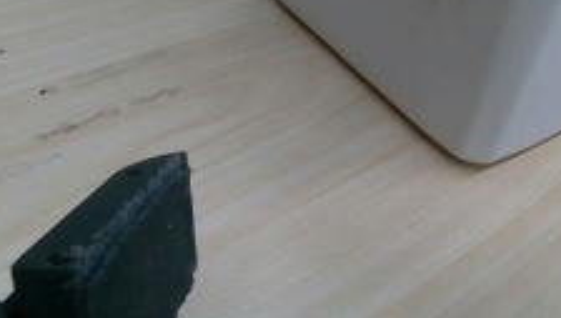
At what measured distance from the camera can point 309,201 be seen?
189 millimetres

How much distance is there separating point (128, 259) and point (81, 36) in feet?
0.64

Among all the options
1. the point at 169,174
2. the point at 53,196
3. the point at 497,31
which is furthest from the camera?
the point at 53,196

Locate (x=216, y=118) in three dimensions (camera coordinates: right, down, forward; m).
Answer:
(-0.024, -0.016, 0.217)

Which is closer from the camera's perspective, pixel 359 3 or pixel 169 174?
pixel 169 174

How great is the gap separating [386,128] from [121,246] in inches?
5.98

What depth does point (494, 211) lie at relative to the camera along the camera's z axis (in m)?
0.18

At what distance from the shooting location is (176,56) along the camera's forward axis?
243mm

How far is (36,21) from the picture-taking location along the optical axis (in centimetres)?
25.8

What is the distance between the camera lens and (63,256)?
0.07 m

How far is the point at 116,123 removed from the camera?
21.4 cm

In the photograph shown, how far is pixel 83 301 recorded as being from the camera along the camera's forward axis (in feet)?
0.23

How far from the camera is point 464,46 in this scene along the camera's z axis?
0.538ft

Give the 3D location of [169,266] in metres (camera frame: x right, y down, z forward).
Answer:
(-0.018, 0.018, 0.093)

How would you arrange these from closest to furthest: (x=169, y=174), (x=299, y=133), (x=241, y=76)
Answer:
1. (x=169, y=174)
2. (x=299, y=133)
3. (x=241, y=76)

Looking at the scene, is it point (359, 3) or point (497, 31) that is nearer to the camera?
point (497, 31)

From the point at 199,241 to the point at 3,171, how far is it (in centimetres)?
7.3

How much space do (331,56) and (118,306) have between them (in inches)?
7.34

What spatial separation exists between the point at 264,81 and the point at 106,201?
6.08 inches

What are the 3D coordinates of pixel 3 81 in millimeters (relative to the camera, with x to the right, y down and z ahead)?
(-108, -31, 230)

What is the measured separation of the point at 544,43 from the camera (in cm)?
15.5

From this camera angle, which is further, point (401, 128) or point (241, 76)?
point (241, 76)

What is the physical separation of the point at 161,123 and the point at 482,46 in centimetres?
12.1
